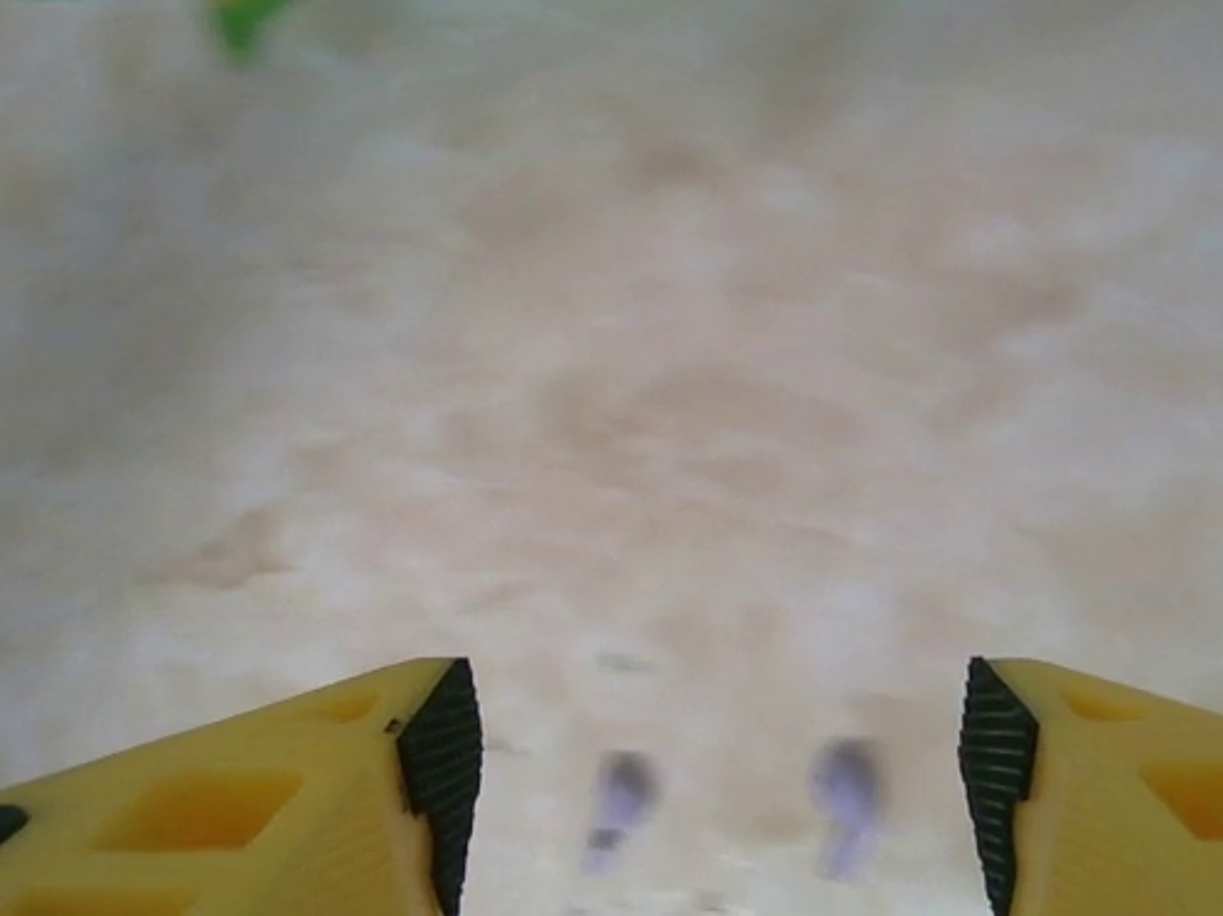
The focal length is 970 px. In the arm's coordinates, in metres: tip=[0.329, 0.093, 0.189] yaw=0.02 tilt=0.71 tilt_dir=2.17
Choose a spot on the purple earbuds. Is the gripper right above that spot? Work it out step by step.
Purple earbuds: at (847, 803)
Where the gripper would land: (1004, 550)
Gap right in the image ≈ -0.043 m
Gap up in the image ≈ -0.069 m
Image right, in the arm's axes = (cos(yaw), sin(yaw)) = (cos(0.02), sin(0.02)) = (1.000, 0.020)
Image up, in the arm's axes = (-sin(yaw), cos(yaw)) = (-0.020, 1.000)
Move = gap right · image right + gap up · image up = -0.043 · (1.000, 0.020) + (-0.069) · (-0.020, 1.000) = (-0.042, -0.070) m
Goal = tip + move = (0.329, 0.093) + (-0.042, -0.070) = (0.287, 0.023) m
Length of the move = √((-0.042)² + (-0.070)²) = 0.082 m
Lined up (within 0.02 m)? 0.082 ≥ 0.02, so no
